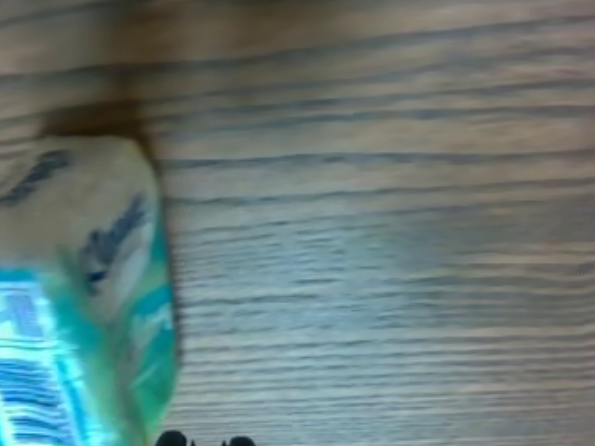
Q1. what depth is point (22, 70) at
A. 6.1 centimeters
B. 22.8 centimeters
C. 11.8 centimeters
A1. C

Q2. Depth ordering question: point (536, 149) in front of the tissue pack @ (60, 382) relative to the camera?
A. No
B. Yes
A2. A

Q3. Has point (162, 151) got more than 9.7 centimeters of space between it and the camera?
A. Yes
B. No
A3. A

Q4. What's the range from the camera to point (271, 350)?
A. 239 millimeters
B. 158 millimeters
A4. B

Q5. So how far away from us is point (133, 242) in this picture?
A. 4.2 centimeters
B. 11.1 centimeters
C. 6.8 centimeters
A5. B

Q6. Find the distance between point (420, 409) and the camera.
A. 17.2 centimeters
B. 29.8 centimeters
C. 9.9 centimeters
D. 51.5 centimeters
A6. A

